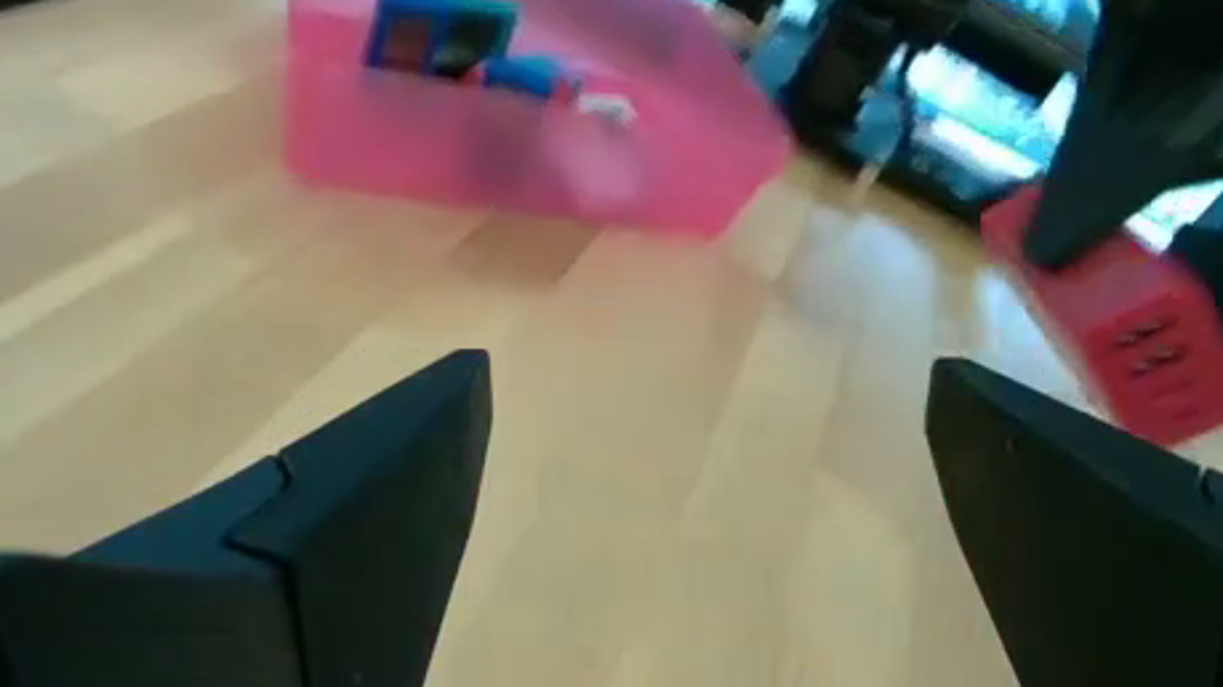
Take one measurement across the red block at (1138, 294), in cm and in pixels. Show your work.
Real size ≈ 3.0 cm
Endpoints: (1069, 343), (1180, 265)
Size in the image = √((1180 − 1069)² + (343 − 265)²) = 136 px
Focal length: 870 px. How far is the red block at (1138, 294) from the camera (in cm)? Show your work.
Depth = focal length × real size ÷ size in the image = 870 × 3.0 ÷ 136 = 19.2 cm
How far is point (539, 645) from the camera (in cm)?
26.4
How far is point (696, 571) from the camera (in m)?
0.31
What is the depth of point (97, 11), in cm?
42.7
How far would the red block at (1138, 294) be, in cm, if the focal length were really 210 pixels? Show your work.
Depth = focal length × real size ÷ size in the image = 210 × 3.0 ÷ 136 = 4.6 cm
